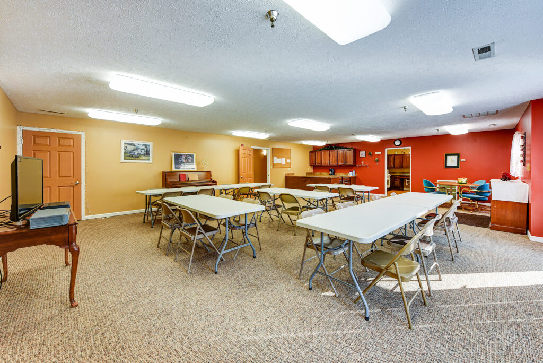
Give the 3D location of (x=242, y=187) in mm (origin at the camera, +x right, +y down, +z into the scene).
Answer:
(-843, 160, 6543)

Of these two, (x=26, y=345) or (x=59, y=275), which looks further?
(x=59, y=275)

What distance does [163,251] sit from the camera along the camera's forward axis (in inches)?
136

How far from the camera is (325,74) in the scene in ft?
9.62

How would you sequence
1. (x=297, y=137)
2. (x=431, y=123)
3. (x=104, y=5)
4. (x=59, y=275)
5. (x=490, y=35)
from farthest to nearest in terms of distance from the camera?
(x=297, y=137) > (x=431, y=123) > (x=59, y=275) > (x=490, y=35) > (x=104, y=5)

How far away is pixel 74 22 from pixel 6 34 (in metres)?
0.72

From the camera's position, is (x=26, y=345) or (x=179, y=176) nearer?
(x=26, y=345)

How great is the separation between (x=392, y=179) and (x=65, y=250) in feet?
41.4

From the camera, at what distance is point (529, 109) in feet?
13.6

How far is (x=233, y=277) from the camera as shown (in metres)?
2.64

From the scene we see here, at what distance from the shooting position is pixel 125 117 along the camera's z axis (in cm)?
477

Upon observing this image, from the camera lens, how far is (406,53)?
2.38 metres

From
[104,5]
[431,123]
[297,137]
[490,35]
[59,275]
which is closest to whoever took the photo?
[104,5]

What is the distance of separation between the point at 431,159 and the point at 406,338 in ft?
28.4

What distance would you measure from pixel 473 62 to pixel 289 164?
8.37 metres

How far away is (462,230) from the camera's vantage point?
4.60m

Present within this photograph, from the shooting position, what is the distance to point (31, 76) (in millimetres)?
2920

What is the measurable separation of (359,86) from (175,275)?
3.56 meters

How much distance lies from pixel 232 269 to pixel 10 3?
2970 mm

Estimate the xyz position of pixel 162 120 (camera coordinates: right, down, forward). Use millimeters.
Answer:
(-2642, -1485, 5535)

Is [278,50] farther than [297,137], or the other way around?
[297,137]

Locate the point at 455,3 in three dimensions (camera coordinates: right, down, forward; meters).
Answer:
(1.32, -1.28, 1.64)

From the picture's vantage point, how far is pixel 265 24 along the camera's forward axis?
1.89 m
